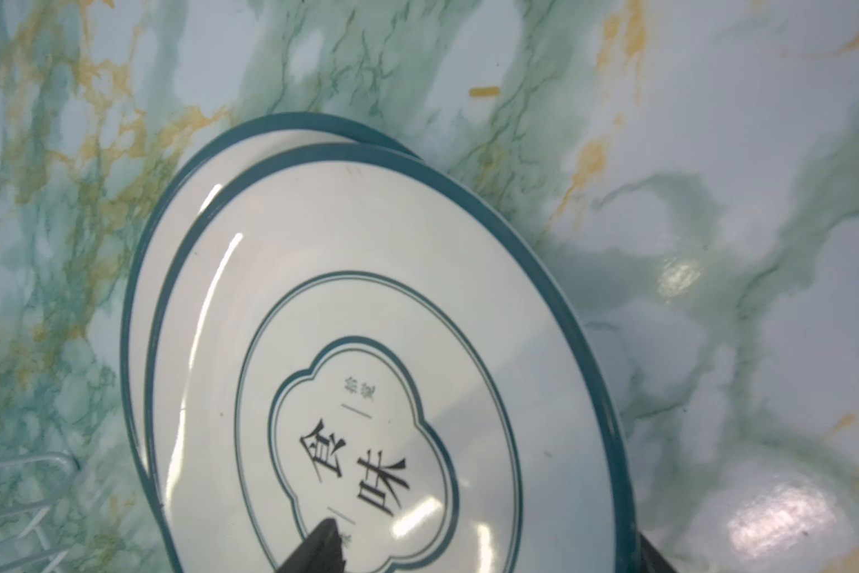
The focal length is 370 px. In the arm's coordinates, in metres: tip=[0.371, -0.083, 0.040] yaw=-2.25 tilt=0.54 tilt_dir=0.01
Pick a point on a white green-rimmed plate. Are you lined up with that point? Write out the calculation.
White green-rimmed plate: pixel (376, 385)
Spot straight below the gripper: (485, 506)
Offset right in the picture ≈ -0.037 m
Offset up in the picture ≈ 0.030 m
Picture right, in the arm's axes = (cos(yaw), sin(yaw)) = (cos(-2.25), sin(-2.25)) = (-0.628, -0.778)
Picture up, in the arm's axes = (-sin(yaw), cos(yaw)) = (0.778, -0.628)
Move = offset right · picture right + offset up · picture up = -0.037 · (-0.628, -0.778) + 0.030 · (0.778, -0.628) = (0.047, 0.010) m
Target = tip + move = (0.371, -0.083) + (0.047, 0.010) = (0.418, -0.073) m
Distance to move = √(0.047² + 0.010²) = 0.048 m
Lined up (within 0.02 m)? 0.048 ≥ 0.02, so no
